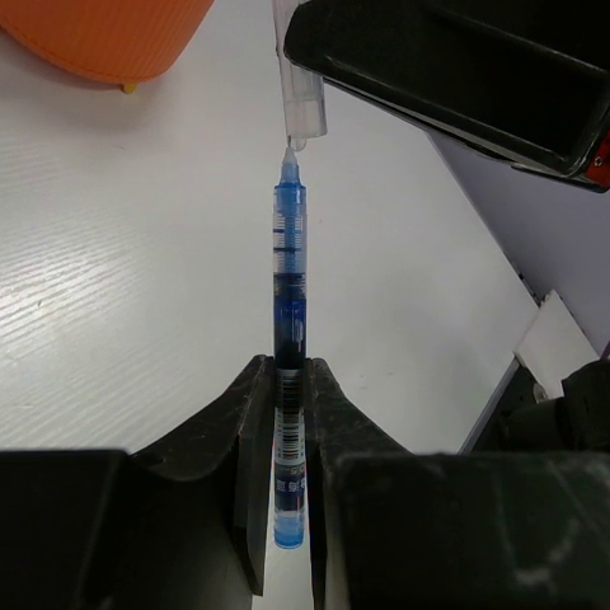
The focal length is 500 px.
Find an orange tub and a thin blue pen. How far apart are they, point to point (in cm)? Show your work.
Orange tub: pixel (122, 43), depth ≈ 30.7 cm
Thin blue pen: pixel (289, 193), depth ≈ 13.9 cm
Offset across the image ≈ 17.4 cm
Depth offset = 30.7 - 13.9 = 16.8 cm
Distance = sqrt(offset across the image^2 + depth offset^2) = sqrt(17.4^2 + 16.8^2) = 24.2 cm
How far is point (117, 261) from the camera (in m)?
0.308
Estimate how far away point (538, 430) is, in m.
0.449
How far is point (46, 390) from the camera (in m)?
0.254
